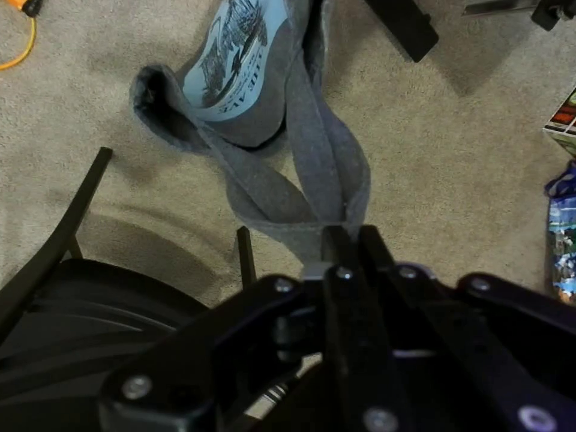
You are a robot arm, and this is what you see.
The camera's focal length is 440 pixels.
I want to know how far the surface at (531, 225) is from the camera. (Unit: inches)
56.9 in

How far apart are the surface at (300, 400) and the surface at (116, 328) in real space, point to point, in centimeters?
39.7 cm

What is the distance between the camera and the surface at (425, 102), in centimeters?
119.5 cm

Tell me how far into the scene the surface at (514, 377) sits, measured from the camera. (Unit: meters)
0.079 m

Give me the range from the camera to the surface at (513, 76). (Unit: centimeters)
123.3 cm

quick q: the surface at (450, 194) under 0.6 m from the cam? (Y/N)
N

